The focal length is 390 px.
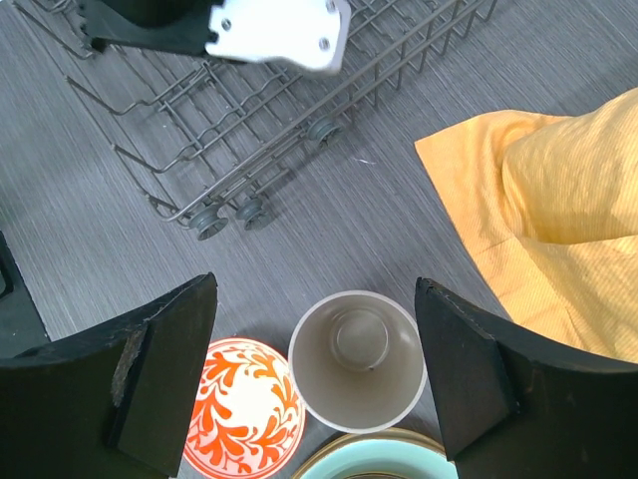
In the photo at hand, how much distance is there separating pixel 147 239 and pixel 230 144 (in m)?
0.133

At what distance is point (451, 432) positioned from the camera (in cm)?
10.9

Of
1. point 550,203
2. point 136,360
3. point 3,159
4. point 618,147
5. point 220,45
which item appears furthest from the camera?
point 3,159

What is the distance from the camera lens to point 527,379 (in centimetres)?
6.9

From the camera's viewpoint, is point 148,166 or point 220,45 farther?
point 148,166

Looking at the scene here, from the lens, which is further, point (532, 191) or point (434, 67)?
point (434, 67)

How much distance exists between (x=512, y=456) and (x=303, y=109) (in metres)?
0.382

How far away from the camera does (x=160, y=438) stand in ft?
0.326

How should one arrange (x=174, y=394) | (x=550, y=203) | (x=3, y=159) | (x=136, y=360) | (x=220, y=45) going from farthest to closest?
1. (x=3, y=159)
2. (x=550, y=203)
3. (x=220, y=45)
4. (x=174, y=394)
5. (x=136, y=360)

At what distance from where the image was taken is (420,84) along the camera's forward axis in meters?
0.400

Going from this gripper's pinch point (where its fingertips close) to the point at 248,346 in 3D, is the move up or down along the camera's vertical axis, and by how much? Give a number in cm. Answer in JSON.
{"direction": "down", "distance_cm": 7.5}

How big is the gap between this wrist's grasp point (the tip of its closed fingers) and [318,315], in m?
0.126

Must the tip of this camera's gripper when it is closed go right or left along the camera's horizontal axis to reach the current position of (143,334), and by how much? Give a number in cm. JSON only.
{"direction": "left", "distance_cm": 3.8}

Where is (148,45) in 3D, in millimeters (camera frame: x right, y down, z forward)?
(-97, -109, 218)

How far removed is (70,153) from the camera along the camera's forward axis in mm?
433

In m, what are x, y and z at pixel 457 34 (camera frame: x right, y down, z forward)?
(0.141, -0.212, 0.401)

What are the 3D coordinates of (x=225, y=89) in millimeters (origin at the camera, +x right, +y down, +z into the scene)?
(-102, -161, 420)

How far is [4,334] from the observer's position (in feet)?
1.332

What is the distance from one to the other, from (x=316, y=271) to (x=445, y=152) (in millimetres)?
173

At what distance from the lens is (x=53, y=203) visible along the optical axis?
0.426 m

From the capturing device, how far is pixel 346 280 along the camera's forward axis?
1.241ft

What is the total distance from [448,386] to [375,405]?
17.1cm

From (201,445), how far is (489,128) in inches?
15.18

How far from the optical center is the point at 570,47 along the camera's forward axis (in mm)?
389

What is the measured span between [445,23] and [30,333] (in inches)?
21.20

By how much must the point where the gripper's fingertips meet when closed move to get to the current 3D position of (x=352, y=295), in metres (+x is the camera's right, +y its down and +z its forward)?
(0.024, 0.019, 0.109)

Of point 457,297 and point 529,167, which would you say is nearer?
point 457,297
